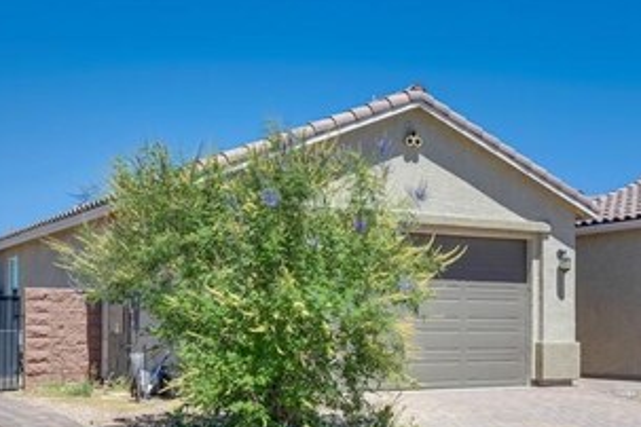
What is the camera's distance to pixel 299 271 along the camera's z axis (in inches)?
417

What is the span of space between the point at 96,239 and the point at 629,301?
11.8m

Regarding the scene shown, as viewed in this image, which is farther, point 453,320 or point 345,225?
point 453,320

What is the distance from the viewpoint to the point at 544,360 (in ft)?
59.4

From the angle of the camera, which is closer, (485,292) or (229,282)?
(229,282)

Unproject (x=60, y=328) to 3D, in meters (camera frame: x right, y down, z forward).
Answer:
(-4.11, 1.83, 17.33)

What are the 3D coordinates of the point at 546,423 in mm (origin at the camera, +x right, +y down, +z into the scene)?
(3039, 2826, 14255)

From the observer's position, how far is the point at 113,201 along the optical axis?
1250cm

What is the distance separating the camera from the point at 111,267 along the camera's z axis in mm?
12571

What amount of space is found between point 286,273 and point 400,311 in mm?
1317

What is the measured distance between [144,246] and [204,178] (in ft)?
2.99

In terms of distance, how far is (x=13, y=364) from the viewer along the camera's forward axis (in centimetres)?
1761

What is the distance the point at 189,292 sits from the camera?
10.6 metres

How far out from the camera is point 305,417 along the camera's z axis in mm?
10987

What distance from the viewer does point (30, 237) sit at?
72.4 feet

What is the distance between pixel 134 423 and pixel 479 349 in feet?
22.1

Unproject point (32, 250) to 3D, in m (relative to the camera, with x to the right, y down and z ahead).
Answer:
(-6.09, 0.80, 23.35)

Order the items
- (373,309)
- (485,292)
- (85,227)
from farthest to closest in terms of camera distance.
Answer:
1. (485,292)
2. (85,227)
3. (373,309)

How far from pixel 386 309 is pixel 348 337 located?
0.46 m

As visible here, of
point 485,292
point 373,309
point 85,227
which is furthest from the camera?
point 485,292

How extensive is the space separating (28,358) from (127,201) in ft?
21.3

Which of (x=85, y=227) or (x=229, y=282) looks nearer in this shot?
(x=229, y=282)

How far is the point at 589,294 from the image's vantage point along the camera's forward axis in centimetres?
2211
